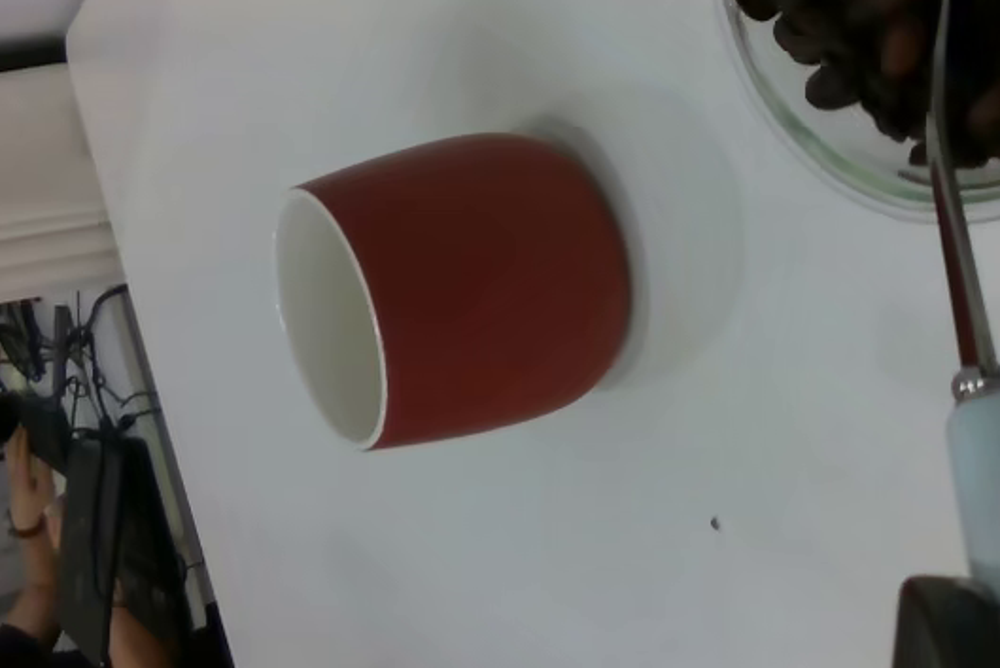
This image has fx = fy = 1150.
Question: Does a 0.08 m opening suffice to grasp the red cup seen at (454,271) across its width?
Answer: No

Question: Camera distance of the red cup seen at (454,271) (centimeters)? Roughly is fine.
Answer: 32 cm

